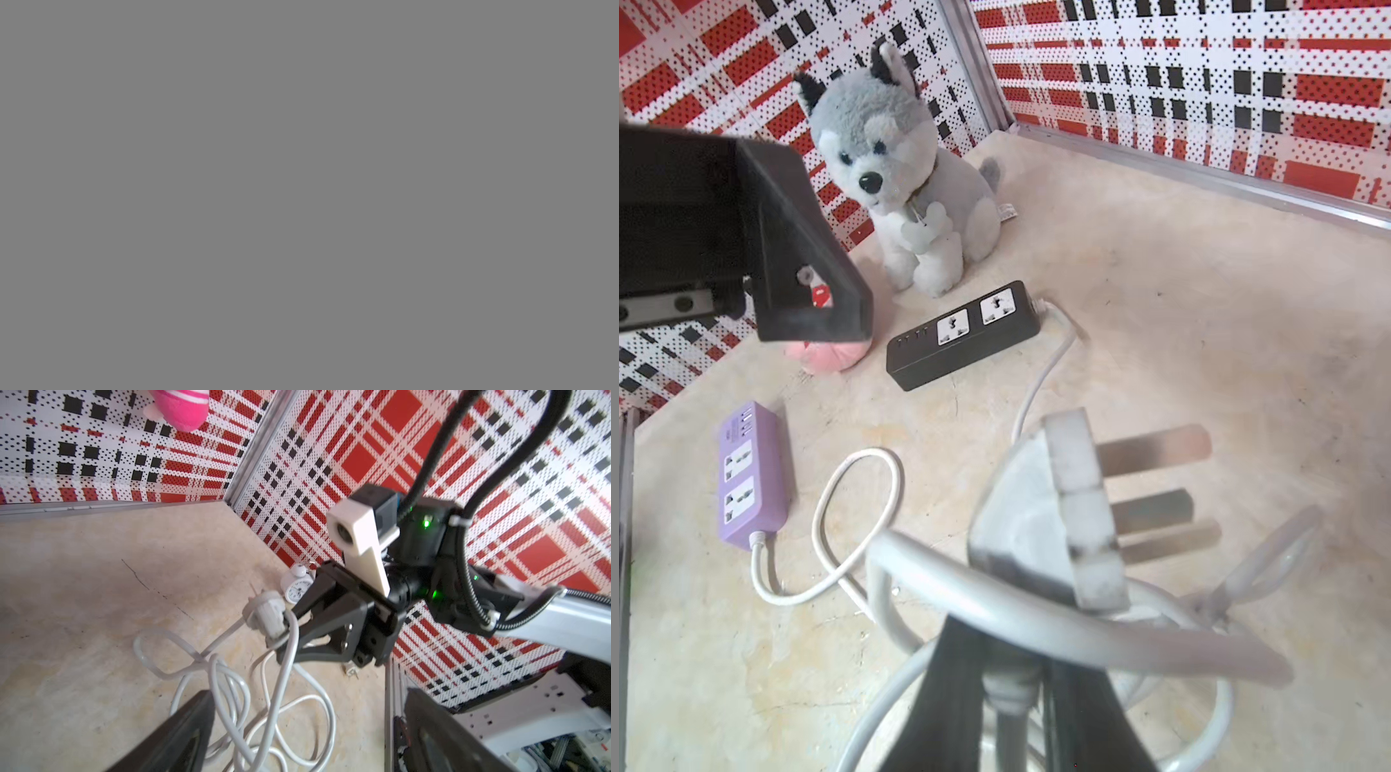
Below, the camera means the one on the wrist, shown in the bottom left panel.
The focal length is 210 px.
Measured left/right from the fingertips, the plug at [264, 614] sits 32 mm left.
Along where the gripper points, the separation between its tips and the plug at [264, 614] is 65 mm.
